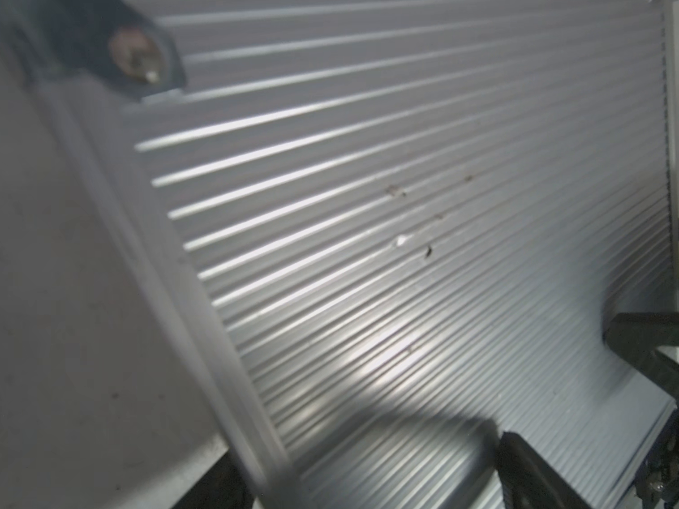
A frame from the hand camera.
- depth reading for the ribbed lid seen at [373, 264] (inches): 2.5
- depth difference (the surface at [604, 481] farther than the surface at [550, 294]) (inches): 1.0
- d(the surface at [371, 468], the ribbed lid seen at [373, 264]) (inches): 1.8
